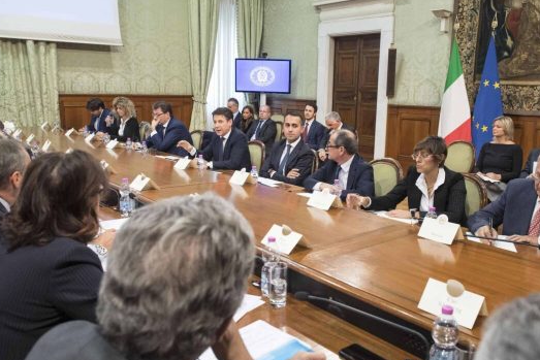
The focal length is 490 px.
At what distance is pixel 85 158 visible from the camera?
145cm

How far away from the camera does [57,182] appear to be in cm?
136

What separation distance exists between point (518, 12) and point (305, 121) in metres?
3.11

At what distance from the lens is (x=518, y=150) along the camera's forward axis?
501cm

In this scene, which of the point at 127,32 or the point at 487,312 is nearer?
the point at 487,312

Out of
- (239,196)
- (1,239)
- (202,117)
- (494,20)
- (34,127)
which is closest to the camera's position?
(1,239)

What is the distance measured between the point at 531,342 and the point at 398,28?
22.8 feet

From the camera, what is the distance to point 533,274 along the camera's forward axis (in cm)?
176

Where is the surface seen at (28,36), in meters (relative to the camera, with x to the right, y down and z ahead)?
(-3.49, -2.07, 7.05)

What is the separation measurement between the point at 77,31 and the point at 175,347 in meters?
7.61

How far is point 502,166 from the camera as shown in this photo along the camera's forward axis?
5.05 meters

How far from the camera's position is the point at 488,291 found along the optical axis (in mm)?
1579

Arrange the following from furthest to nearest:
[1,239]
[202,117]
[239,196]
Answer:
[202,117] → [239,196] → [1,239]

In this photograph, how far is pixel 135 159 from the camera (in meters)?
4.50

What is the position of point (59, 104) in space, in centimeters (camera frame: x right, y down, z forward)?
(-329, -118, 762)

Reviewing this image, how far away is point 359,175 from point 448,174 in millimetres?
688

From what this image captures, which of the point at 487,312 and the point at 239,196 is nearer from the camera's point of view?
the point at 487,312

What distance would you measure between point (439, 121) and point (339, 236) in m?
4.73

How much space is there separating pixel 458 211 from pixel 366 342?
5.67ft

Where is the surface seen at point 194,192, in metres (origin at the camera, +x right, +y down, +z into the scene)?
(-0.47, 0.08, 3.06)

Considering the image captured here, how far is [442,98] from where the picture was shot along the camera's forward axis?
6276 millimetres

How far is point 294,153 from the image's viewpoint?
442 centimetres

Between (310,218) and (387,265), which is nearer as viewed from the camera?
(387,265)
